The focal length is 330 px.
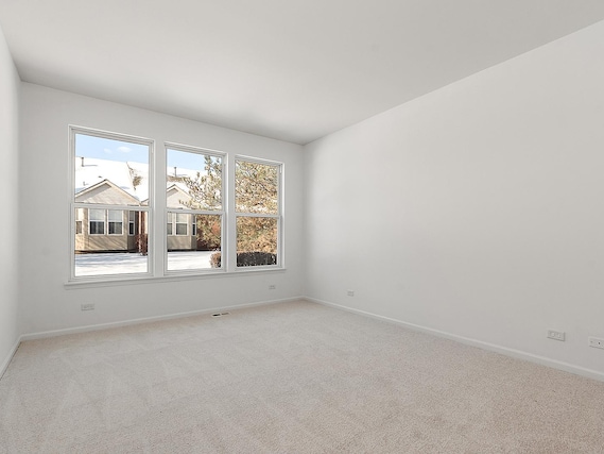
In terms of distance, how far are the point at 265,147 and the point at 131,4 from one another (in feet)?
10.9

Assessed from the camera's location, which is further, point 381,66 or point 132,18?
point 381,66

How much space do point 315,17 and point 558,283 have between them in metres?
3.11

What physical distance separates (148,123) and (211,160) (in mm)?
1032

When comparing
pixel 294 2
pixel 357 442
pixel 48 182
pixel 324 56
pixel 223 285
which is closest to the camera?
pixel 357 442

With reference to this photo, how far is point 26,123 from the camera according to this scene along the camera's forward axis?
3.92 meters

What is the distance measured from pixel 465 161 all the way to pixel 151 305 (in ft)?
14.6

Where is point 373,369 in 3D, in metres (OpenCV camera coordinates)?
(0.63, 1.26, 2.89)

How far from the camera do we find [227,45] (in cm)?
308

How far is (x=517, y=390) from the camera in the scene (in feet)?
8.01

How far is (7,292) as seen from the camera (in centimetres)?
323

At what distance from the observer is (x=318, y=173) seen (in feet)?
19.2

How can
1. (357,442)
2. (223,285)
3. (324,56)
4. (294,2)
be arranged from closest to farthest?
1. (357,442)
2. (294,2)
3. (324,56)
4. (223,285)

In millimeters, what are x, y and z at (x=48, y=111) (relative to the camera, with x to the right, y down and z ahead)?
(-2989, -1367, 4032)

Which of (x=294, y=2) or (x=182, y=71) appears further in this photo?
(x=182, y=71)

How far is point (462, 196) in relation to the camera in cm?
362

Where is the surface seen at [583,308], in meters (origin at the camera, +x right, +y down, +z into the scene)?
(2.40, 0.70, 2.70)

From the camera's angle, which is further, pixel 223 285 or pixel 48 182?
pixel 223 285

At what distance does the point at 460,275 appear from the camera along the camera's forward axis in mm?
3619

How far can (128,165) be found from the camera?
4.68 meters

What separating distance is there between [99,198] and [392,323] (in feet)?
13.8

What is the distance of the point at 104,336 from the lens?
13.0 feet

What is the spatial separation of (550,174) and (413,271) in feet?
5.97
